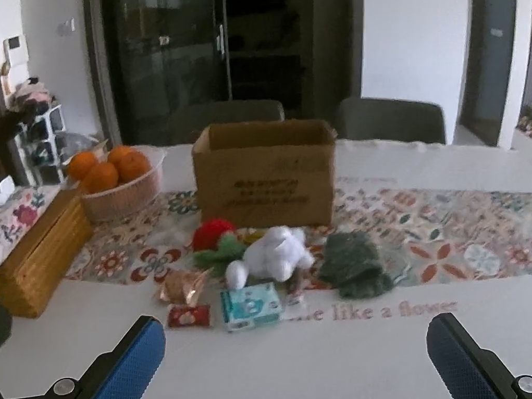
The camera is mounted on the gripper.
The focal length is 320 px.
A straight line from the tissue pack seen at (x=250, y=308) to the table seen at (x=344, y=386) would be 5.9 in long.
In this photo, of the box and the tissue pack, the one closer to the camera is the tissue pack.
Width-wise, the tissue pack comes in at 2.9 in.
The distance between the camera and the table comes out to 12.8 in.
